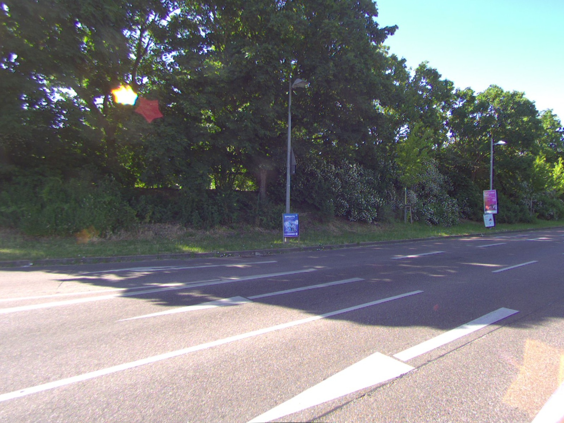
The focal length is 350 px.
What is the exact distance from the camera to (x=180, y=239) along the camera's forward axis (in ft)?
42.6

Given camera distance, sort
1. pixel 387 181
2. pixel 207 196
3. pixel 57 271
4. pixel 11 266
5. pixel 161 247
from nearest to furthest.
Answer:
pixel 57 271, pixel 11 266, pixel 161 247, pixel 207 196, pixel 387 181

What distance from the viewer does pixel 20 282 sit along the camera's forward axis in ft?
23.4

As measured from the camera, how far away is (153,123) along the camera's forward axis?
12.0 m

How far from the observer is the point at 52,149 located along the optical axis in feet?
48.8

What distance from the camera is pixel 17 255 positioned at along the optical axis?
940cm

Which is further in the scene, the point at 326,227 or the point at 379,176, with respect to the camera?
the point at 379,176

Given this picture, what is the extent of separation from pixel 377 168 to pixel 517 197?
23.8m

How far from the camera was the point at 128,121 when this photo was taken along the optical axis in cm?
1156

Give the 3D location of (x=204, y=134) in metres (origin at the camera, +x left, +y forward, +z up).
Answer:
(2.85, 13.07, 2.76)

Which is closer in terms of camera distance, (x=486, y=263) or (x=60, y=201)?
(x=486, y=263)

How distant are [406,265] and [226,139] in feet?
26.8

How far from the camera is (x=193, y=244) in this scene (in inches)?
479

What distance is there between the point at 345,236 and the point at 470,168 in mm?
21185

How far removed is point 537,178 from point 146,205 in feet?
126

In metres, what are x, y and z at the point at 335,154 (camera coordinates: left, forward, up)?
(-2.87, 18.54, 2.91)

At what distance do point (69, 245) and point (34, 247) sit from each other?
900mm

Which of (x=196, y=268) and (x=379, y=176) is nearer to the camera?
(x=196, y=268)

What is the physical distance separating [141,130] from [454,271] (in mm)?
10309

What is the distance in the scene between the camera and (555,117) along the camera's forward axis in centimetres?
4677

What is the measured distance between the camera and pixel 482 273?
320 inches

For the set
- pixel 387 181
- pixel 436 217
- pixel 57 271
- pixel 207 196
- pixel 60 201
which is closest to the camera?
pixel 57 271

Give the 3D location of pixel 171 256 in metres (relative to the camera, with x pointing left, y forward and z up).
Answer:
(3.33, 10.67, -1.31)
